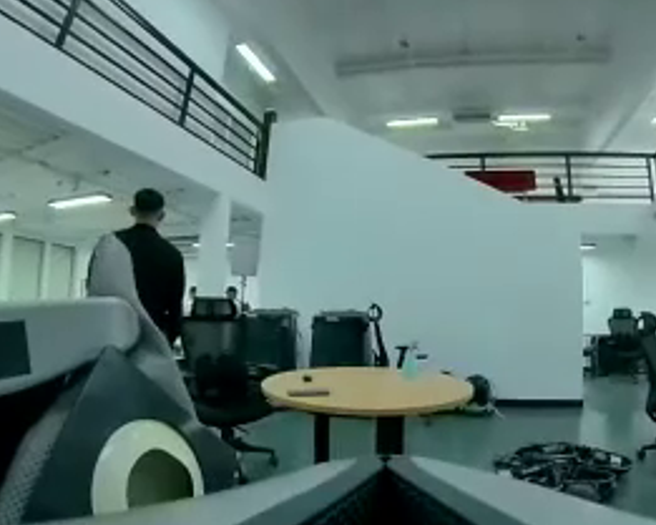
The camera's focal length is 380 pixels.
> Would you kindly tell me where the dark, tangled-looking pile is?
It is on the floor, to the right of the round table.
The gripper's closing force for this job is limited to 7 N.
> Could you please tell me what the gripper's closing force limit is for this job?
The gripper's closing force limit is 7 N.
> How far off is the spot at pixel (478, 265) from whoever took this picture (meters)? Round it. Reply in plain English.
Roughly 3.8 m.
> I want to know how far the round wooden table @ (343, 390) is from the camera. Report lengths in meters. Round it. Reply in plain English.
Roughly 1.5 m from the viewpoint.
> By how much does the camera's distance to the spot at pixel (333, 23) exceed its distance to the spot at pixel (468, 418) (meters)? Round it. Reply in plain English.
The spot at pixel (333, 23) sits 2.3 m further back.
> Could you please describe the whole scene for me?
This is a spacious indoor area with white walls, ceiling lights and upper levels edged by dark railings. A round table with a few items on it stands near the middle, with office chairs and dark bins or containers behind it, and a person in a dark top stands on the left with their back to the camera. Parts of the robot or its equipment fill the lower left and bottom edge, and a dark tangled pile lies on the floor at the right.
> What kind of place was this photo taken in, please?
It appears to be a large, open office or workshop space with white walls.
